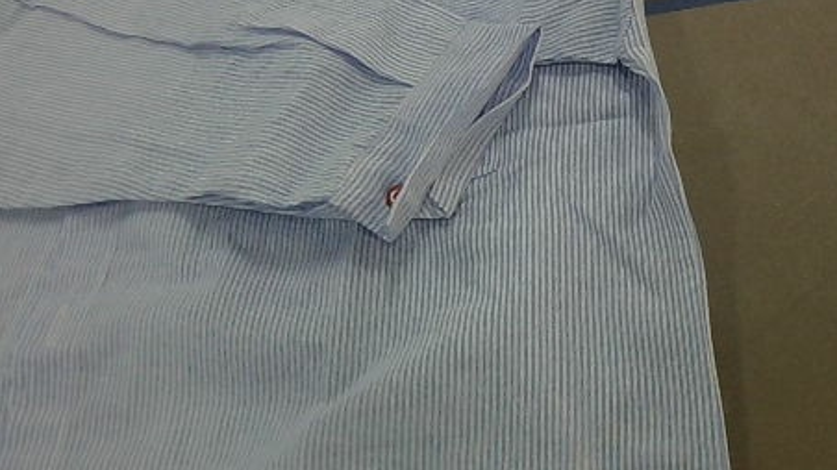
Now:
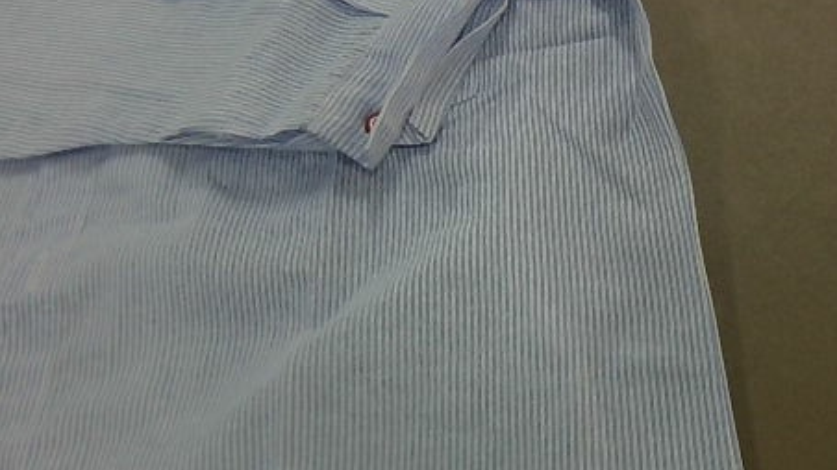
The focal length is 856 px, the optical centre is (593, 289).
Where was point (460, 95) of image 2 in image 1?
[480, 168]
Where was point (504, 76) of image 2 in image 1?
[525, 152]
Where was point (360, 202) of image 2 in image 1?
[377, 273]
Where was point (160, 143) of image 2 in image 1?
[183, 202]
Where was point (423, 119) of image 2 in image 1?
[443, 193]
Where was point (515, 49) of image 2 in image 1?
[537, 124]
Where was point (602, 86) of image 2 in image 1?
[621, 169]
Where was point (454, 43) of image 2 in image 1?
[476, 117]
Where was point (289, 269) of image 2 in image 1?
[305, 339]
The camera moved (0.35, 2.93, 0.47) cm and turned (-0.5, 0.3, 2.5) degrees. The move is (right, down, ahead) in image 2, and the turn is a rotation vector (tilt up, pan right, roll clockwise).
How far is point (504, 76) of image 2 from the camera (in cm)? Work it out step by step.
Match in image 1: (525, 152)
Lens distortion: small
Without the rotation = (525, 152) rotated by (0.5, -0.3, -2.5) degrees = (514, 147)
Shift in y = 147 - 76 = 71 px
Pixels from centre = 147 - 289 = -142 px
Depth = (focal length * move down - pixels from centre * move ahead) / shift = (856 * 2.93 - (-142) * 0.47) / 71 = (2508.08 - (-66.74)) / 71 = 2574.82 / 71 = 36.3 cm
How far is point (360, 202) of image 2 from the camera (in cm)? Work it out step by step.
Match in image 1: (377, 273)
Lens distortion: small
Without the rotation = (377, 273) rotated by (0.5, -0.3, -2.5) degrees = (372, 275)
Shift in y = 275 - 202 = 73 px
Pixels from centre = 275 - 289 = -14 px
Depth = (focal length * move down - pixels from centre * move ahead) / shift = (856 * 2.93 - (-14) * 0.47) / 73 = (2508.08 - (-6.58)) / 73 = 2514.66 / 73 = 34.4 cm
